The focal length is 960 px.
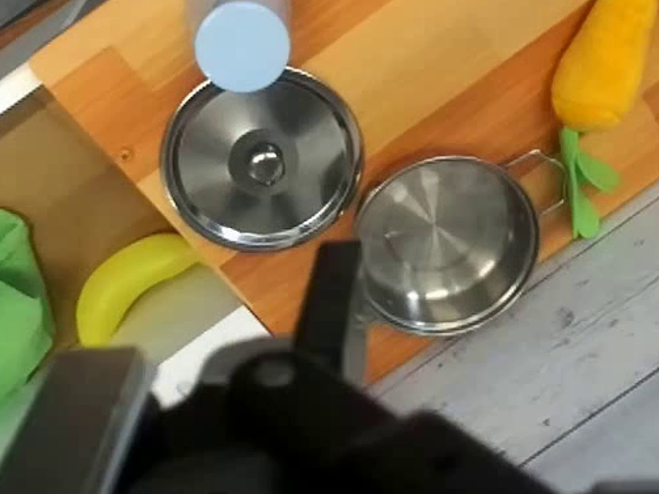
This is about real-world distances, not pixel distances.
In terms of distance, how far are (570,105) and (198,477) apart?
0.373 meters

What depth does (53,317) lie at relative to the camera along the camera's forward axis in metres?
0.608

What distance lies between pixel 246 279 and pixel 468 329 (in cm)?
11.8

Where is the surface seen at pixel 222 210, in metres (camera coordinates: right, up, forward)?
(-0.052, 0.019, 0.491)

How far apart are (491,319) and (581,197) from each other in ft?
0.265

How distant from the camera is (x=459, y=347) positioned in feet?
1.681

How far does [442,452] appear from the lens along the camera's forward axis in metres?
0.093

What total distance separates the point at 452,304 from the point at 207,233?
130 millimetres

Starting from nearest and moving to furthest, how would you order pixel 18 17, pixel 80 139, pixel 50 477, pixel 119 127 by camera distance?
pixel 50 477
pixel 119 127
pixel 80 139
pixel 18 17

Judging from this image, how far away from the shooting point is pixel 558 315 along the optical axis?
478mm

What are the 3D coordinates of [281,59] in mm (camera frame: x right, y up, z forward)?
(-20, 77, 396)

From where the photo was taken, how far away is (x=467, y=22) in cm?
46.4

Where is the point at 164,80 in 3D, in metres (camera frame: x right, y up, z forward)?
(-0.077, 0.079, 0.464)

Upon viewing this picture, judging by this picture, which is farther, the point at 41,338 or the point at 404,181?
the point at 41,338

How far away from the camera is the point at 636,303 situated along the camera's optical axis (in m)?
0.447

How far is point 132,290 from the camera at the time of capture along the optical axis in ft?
1.940

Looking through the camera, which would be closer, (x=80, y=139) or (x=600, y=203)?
(x=600, y=203)

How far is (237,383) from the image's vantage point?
0.381 ft

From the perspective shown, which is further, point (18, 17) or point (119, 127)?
point (18, 17)

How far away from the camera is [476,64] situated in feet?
1.552

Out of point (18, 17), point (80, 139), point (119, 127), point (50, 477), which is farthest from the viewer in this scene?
point (18, 17)

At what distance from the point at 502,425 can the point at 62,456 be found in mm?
366

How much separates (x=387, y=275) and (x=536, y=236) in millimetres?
80
